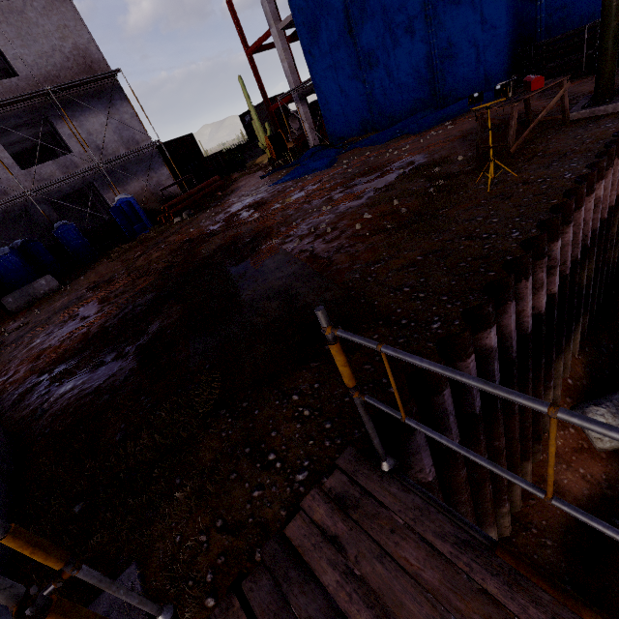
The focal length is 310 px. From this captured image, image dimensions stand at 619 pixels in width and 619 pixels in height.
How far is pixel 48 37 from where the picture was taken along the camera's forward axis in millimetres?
17281

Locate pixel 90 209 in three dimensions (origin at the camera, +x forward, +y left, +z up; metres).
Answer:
(29.44, 20.84, 9.52)

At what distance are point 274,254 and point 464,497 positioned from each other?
5.43 metres

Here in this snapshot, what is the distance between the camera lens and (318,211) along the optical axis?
8.61 m

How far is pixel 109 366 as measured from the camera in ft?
18.1

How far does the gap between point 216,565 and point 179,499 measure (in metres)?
0.70

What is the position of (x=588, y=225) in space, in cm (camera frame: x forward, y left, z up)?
(512, -461, 138)

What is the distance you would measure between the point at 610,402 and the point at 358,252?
546 centimetres

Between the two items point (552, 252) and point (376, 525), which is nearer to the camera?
point (376, 525)

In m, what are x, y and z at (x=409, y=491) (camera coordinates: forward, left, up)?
(2.02, -0.65, -1.19)

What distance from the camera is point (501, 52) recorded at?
1233cm

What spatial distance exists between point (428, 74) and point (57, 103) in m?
20.6

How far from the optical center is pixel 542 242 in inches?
153

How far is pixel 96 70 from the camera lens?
739 inches

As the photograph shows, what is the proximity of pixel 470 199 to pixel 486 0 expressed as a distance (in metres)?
12.1

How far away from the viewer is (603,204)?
5578mm

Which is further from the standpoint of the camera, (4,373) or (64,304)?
(64,304)

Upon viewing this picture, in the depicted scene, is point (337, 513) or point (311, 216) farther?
point (311, 216)

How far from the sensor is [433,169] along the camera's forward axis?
7660mm

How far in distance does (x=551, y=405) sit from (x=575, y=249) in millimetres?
5604

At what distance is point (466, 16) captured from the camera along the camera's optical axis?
1245 cm

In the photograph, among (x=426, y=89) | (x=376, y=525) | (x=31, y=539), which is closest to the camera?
(x=31, y=539)

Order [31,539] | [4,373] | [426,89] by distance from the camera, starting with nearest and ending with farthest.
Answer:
[31,539]
[4,373]
[426,89]
